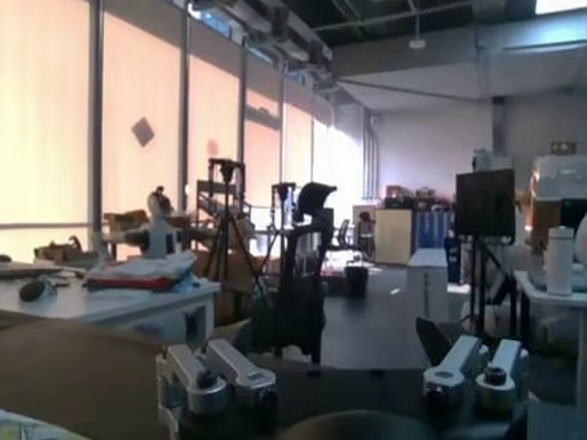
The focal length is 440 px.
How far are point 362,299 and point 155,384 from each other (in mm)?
4513

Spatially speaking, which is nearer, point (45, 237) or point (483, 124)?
point (45, 237)

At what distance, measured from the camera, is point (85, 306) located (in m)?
1.13

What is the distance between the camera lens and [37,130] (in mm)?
4248

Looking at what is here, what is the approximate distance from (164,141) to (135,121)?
475 mm

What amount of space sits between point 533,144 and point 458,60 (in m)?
2.07

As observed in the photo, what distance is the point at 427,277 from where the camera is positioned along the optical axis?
1219 mm

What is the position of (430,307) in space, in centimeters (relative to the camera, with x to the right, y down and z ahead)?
(38.8, 24.8, 121.8)

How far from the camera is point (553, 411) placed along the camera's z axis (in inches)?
20.43

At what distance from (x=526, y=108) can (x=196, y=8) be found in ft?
17.74

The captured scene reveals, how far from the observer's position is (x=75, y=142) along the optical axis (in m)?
4.57

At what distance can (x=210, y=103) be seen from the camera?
6.30m

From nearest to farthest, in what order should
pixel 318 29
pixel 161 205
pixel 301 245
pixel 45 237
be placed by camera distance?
1. pixel 301 245
2. pixel 161 205
3. pixel 45 237
4. pixel 318 29

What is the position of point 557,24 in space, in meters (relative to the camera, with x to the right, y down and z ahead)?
(3.418, -2.535, 5.501)

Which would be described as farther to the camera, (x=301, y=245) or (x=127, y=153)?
(x=127, y=153)

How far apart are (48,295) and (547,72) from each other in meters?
7.24

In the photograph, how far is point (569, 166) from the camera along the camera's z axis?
614.4 centimetres

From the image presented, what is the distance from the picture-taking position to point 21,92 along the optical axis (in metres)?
4.11

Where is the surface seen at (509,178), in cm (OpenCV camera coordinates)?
(101.8, -19.4, 201.5)

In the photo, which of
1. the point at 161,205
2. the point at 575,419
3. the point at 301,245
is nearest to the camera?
the point at 575,419

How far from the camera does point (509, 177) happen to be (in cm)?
201.6

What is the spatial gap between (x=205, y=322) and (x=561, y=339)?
2.82 m
